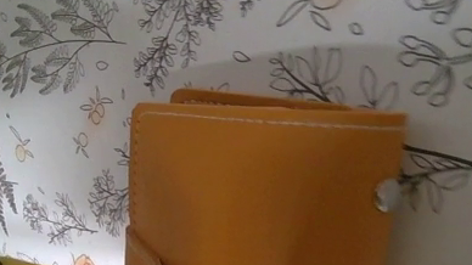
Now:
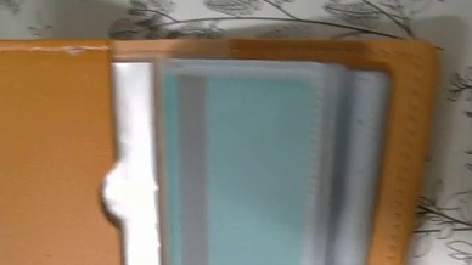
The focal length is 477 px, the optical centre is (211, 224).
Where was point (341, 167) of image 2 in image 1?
moved
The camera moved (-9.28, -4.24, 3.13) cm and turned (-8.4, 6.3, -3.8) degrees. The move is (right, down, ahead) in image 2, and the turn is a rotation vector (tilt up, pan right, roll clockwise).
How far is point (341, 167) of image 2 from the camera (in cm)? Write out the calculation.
In image 1: it moved, so can't triangulate
Depth ≈ 11.3 cm
